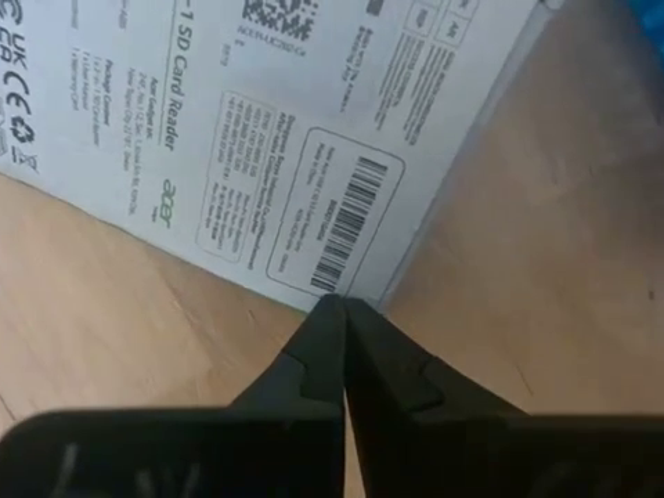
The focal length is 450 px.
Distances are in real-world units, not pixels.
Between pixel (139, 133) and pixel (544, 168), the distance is 95 mm.
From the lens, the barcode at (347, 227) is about 95 mm away.
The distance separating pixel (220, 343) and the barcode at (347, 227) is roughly 54 mm.
